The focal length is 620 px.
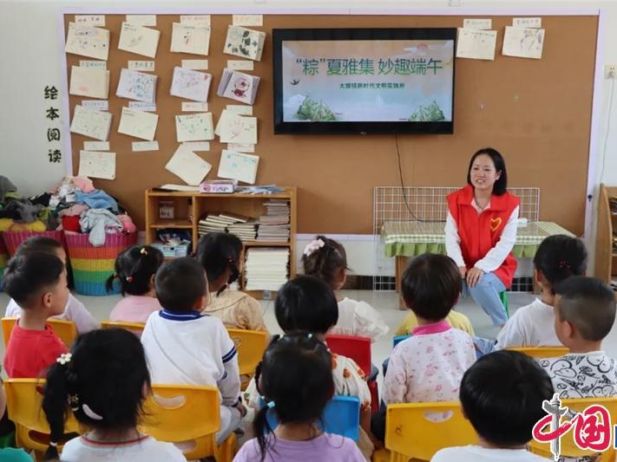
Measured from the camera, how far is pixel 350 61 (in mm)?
4375

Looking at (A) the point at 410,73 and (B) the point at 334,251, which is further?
(A) the point at 410,73

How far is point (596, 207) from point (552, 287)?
248cm

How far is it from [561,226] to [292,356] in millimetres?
3788

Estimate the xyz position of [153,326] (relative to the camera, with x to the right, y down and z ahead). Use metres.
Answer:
(-0.46, 0.28, 1.84)

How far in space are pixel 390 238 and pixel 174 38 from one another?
213 cm

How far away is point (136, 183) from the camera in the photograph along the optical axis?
4.74 m

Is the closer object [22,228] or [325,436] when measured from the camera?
[325,436]

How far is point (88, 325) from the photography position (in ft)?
7.80

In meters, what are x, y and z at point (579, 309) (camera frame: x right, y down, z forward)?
(0.75, 0.22, 1.71)

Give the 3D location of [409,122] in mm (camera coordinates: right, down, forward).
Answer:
(717, -773, 4411)

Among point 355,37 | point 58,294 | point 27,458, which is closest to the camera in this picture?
point 27,458

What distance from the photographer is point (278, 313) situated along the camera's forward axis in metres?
1.75

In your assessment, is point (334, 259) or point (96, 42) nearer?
point (334, 259)

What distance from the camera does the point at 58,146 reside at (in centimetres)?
475

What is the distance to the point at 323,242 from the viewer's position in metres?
2.35

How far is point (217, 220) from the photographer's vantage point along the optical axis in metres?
4.51

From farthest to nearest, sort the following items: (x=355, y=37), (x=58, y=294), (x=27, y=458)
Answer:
(x=355, y=37), (x=58, y=294), (x=27, y=458)

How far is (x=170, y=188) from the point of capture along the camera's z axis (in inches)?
179

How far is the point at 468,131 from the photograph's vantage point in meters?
4.47

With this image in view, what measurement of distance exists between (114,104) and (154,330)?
3.24 meters

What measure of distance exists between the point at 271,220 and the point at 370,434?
2824 mm

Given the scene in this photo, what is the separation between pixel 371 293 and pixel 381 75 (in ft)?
5.16
